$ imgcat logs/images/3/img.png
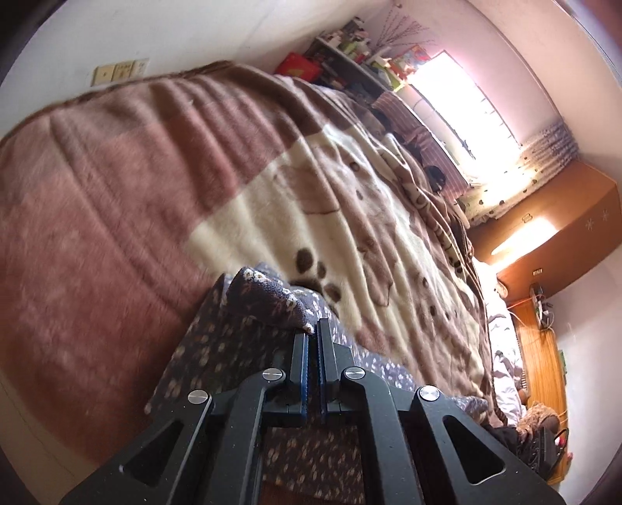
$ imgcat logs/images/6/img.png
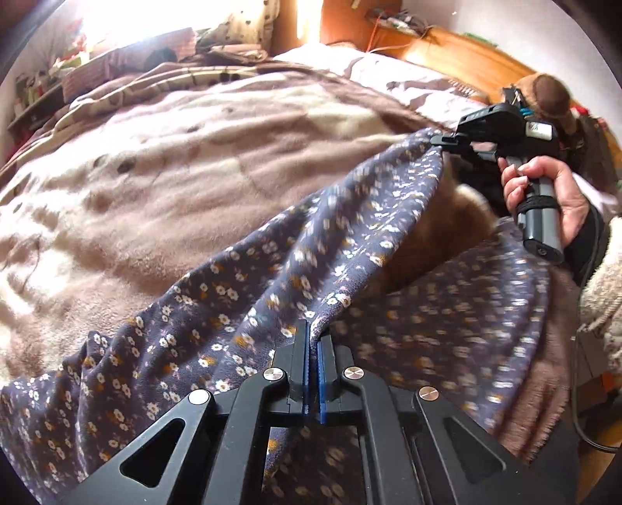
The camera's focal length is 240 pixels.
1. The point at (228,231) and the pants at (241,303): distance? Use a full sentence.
A straight line from the point at (228,231) to the pants at (241,303) would be 7.7 centimetres long.
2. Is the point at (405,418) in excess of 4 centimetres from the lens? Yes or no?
Yes
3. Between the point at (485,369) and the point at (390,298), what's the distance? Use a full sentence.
The vector from the point at (485,369) to the point at (390,298) has a length of 9.6 centimetres.
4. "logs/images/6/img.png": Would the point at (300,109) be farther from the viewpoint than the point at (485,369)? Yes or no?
Yes
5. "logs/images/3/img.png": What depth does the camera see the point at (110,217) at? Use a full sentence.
The depth of the point at (110,217) is 16.2 centimetres.
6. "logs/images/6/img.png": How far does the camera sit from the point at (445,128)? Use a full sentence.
The camera's distance to the point at (445,128) comes out to 51.1 centimetres.
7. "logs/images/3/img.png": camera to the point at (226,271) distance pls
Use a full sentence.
Measured from the camera, the point at (226,271) is 26.3 centimetres away.
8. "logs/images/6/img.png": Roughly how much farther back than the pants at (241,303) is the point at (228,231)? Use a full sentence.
Depth-wise, the point at (228,231) exceeds the pants at (241,303) by 4.4 centimetres.
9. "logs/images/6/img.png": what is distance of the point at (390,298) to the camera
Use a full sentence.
The distance between the lens and the point at (390,298) is 17.6 centimetres.
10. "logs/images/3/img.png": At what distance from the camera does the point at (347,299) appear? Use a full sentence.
Looking through the camera, the point at (347,299) is about 38.3 centimetres away.
